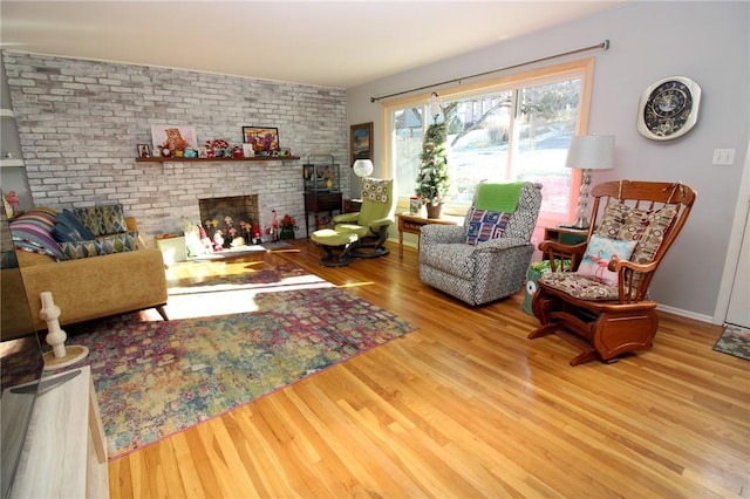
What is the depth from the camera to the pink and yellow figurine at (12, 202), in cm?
364.6
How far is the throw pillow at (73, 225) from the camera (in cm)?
305.5
